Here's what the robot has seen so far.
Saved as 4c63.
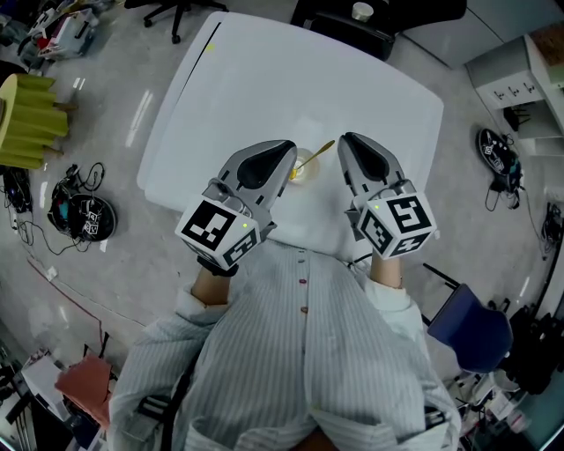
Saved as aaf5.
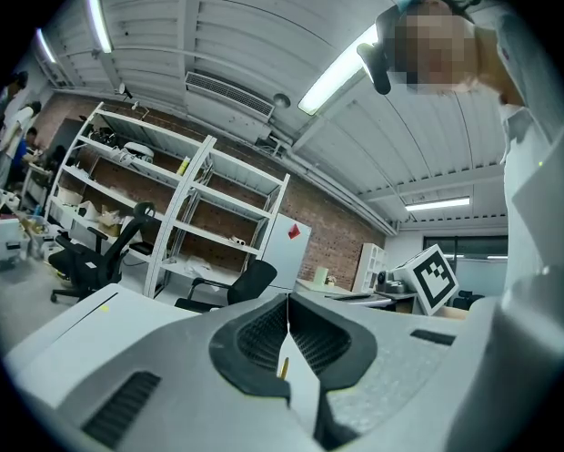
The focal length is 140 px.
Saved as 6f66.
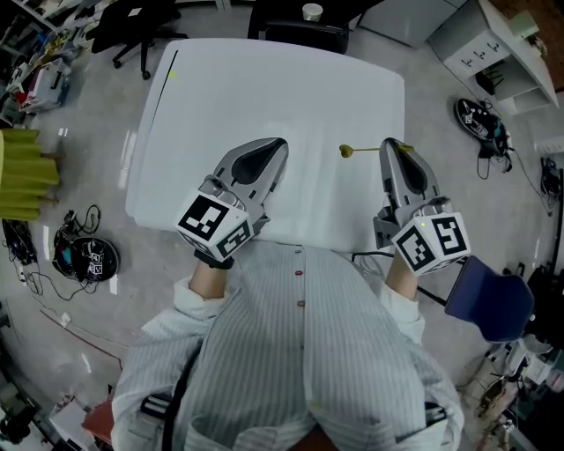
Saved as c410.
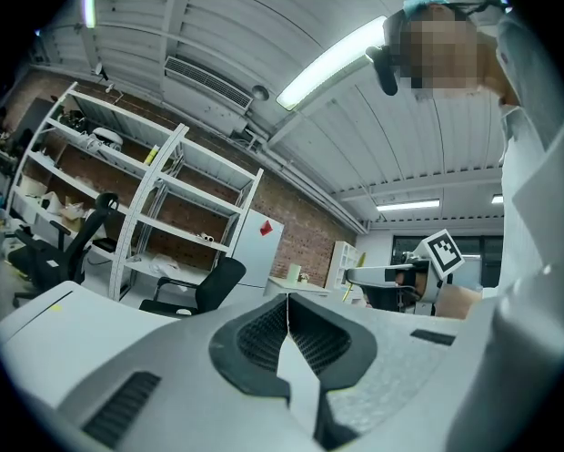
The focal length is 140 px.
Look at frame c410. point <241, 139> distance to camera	2.0 meters.
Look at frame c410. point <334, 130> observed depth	1.6 meters.
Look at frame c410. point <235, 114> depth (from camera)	1.5 meters.
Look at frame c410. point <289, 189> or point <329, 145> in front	Point <329, 145>.
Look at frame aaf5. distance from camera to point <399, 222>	3.4 meters.
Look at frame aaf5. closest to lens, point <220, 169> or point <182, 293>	Point <182, 293>.
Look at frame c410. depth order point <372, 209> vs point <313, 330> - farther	Point <372, 209>.
